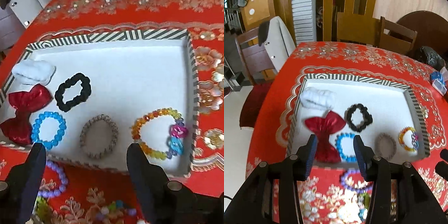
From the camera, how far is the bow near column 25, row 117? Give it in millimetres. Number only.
302
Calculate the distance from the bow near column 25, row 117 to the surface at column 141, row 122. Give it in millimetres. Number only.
186
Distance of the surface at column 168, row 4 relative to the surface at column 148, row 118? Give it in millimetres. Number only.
306
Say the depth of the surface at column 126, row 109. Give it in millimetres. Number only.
277
